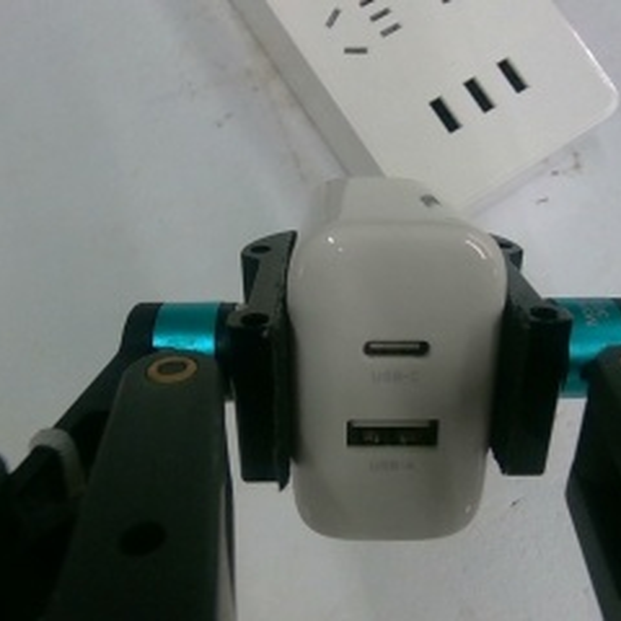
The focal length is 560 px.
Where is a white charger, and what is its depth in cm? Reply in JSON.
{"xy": [397, 270], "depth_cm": 8.4}
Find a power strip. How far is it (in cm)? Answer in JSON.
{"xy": [446, 86], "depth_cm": 18.4}
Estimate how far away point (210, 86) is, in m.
0.209
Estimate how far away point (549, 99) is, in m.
0.186
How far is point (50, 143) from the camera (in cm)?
20.0
